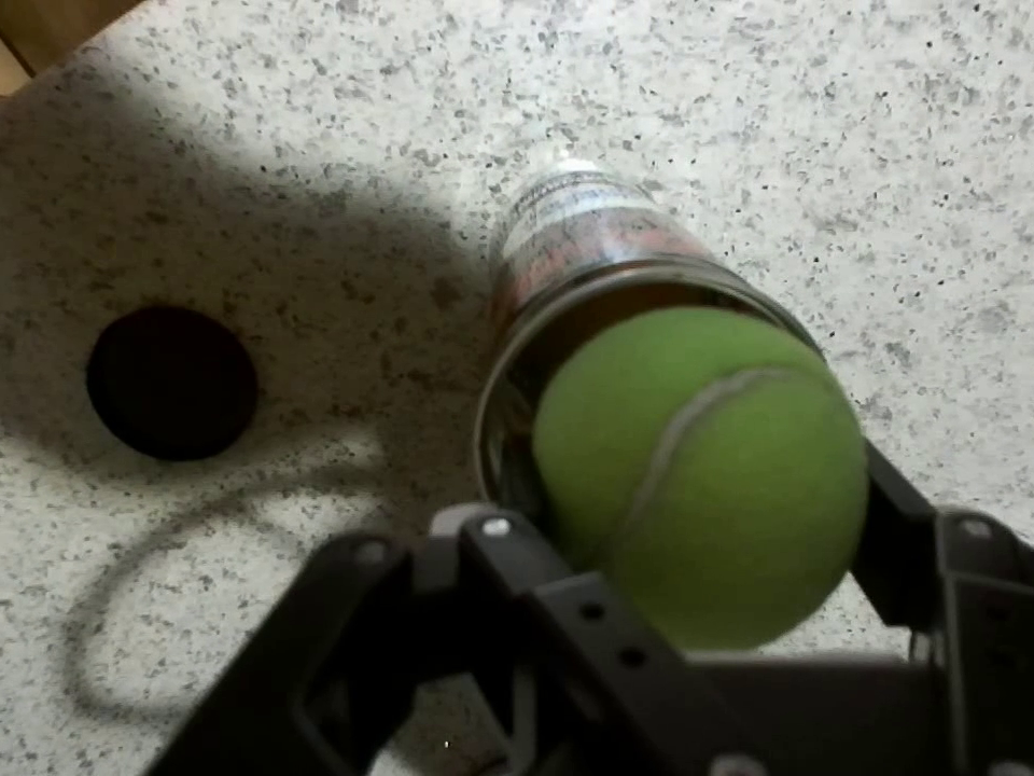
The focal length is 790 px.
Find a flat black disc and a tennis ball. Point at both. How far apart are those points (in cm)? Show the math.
Flat black disc: pixel (172, 383), depth ≈ 37.8 cm
Tennis ball: pixel (701, 463), depth ≈ 13.4 cm
Offset in the image plane ≈ 20.2 cm
Depth offset = 37.8 − 13.4 = 24.4 cm
Total distance = √(offset in the image plane² + depth offset²) = √(20.2² + 24.4²) = 31.7 cm
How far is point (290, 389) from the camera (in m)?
0.390
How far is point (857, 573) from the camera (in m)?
0.146
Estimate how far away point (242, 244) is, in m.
0.365
